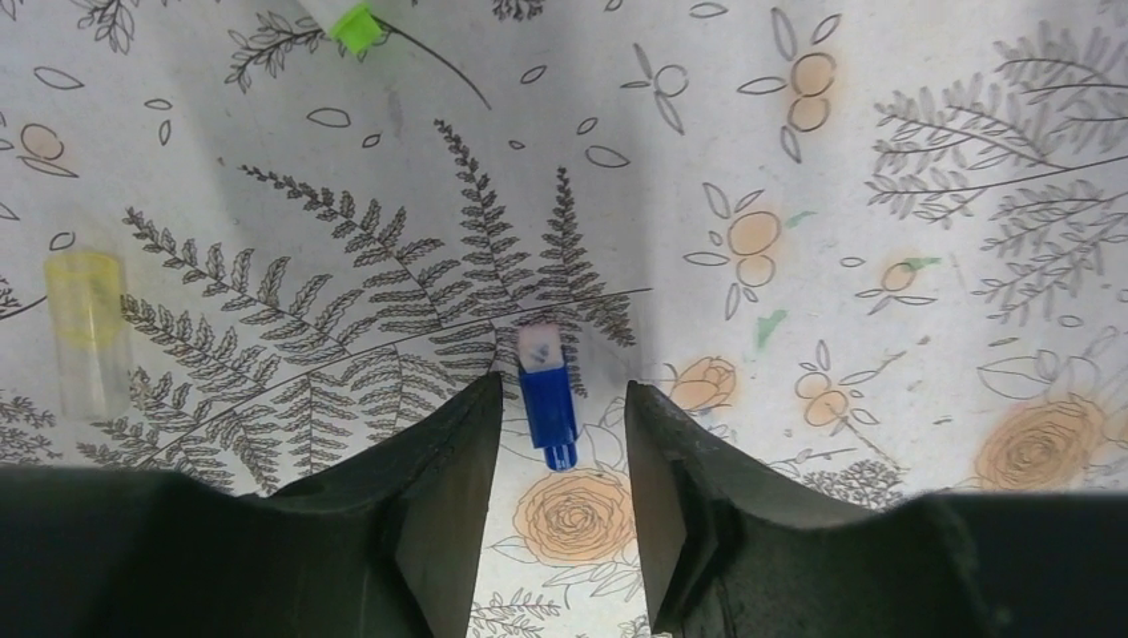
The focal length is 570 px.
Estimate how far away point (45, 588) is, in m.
0.031
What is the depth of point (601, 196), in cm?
13.2
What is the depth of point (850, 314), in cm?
15.2
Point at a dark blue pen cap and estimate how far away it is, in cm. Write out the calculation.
Location: (546, 391)
Edge pixels: (530, 423), (574, 415)
Size in the image = sqrt((574 - 530)^2 + (423 - 415)^2) = 45 px
Actual size ≈ 1.2 cm
Distance from the camera = focal length * actual size / size in the image = 570 * 1.2 / 45 = 15.2 cm
